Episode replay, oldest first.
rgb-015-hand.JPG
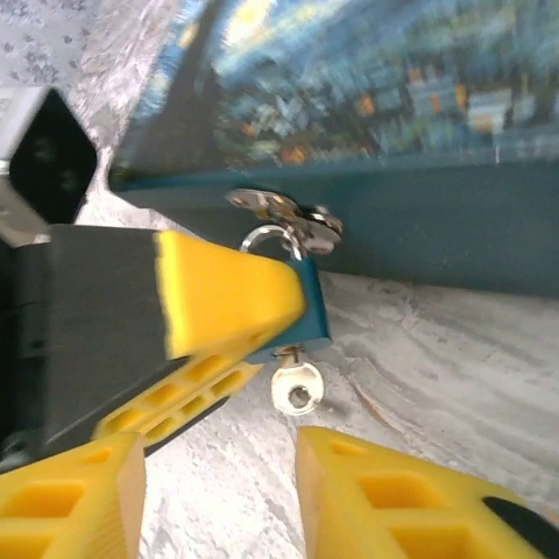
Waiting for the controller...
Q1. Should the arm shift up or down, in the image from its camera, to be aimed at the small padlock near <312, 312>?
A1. up

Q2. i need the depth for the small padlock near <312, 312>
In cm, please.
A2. 11.8 cm

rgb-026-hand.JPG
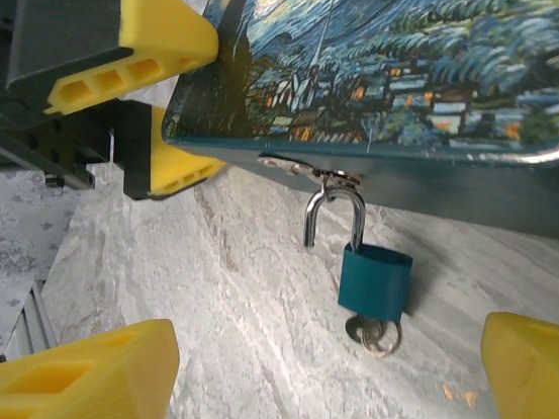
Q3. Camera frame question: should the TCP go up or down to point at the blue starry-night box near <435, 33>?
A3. up

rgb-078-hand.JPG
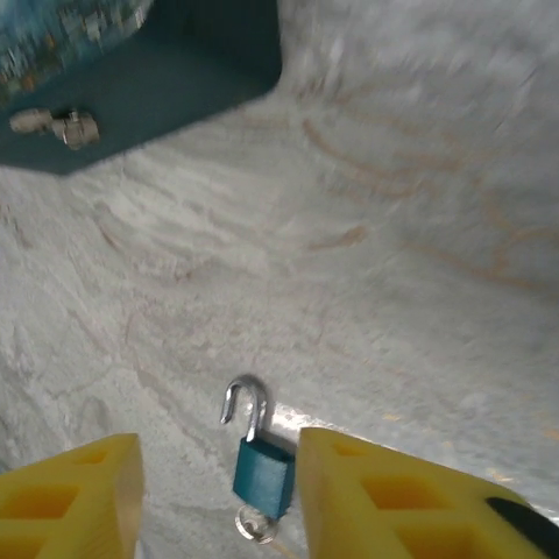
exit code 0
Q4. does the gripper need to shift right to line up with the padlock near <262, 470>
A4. yep

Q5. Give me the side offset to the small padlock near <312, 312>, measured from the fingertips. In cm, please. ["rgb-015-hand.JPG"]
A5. right 2.4 cm

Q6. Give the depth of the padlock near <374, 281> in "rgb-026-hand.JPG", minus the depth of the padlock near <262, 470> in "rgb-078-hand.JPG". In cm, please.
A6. -5.1 cm

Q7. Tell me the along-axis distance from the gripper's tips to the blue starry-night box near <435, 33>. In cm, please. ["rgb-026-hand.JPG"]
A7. 1.7 cm

